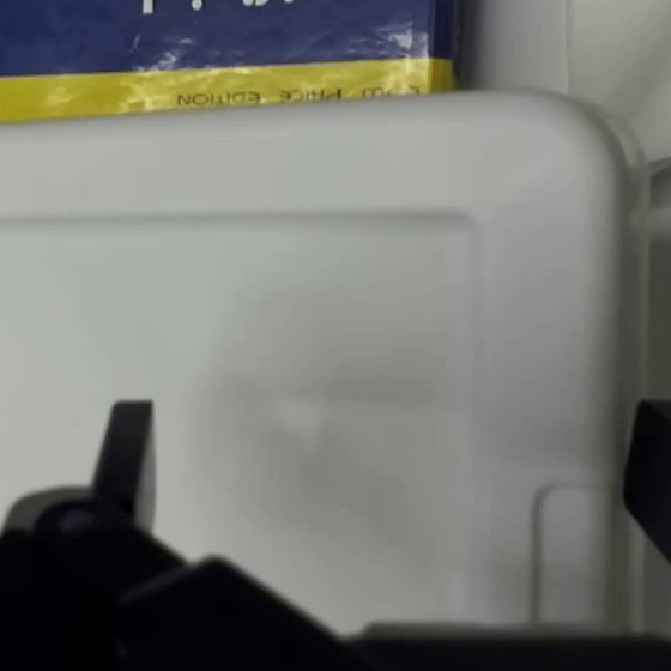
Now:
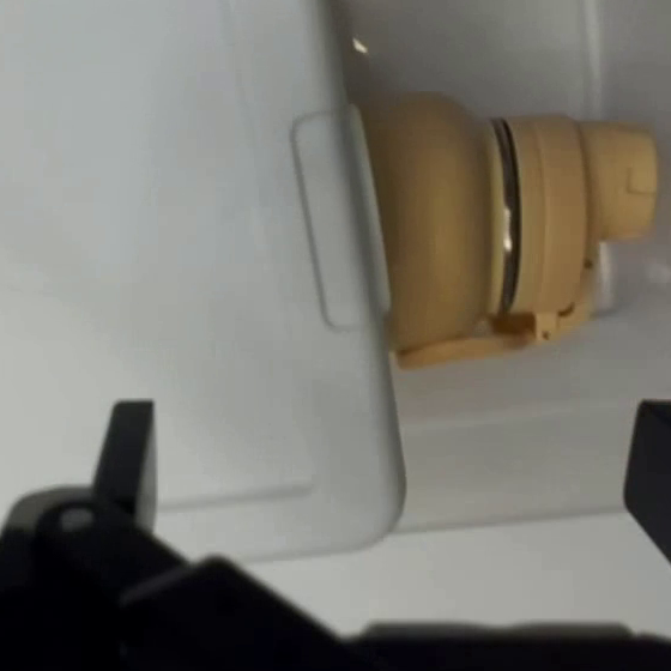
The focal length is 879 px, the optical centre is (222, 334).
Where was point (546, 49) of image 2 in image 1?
hidden
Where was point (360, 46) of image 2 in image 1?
hidden
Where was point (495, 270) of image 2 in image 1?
hidden
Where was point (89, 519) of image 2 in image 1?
on the gripper
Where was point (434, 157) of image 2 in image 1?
hidden
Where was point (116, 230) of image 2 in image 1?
out of view
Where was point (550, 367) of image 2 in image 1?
out of view
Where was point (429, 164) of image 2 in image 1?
hidden
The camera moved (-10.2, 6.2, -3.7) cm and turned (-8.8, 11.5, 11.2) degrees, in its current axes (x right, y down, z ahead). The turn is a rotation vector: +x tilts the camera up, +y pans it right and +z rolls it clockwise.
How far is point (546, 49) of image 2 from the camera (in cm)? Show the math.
Same point in image 1: hidden, so can't triangulate
Estimated depth: about 32.7 cm
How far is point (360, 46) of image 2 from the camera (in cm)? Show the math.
Same point in image 1: hidden, so can't triangulate
Estimated depth: about 33.7 cm
